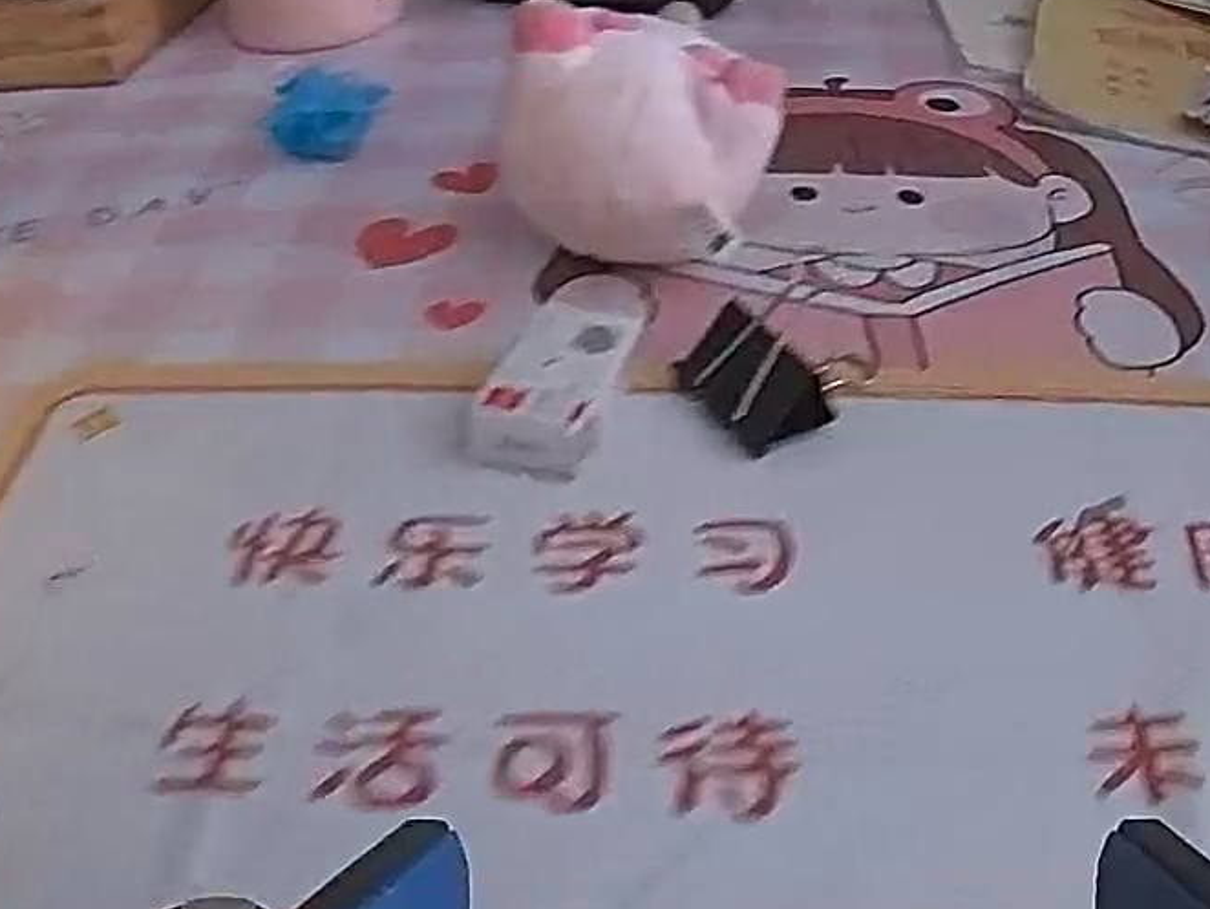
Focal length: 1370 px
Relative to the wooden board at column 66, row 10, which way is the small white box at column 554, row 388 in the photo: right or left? right
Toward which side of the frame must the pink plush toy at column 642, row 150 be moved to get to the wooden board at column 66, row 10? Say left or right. left
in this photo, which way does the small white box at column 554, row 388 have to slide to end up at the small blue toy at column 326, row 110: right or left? left
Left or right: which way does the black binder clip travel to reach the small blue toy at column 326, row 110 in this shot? left
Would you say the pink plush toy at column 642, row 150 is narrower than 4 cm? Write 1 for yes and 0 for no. 0
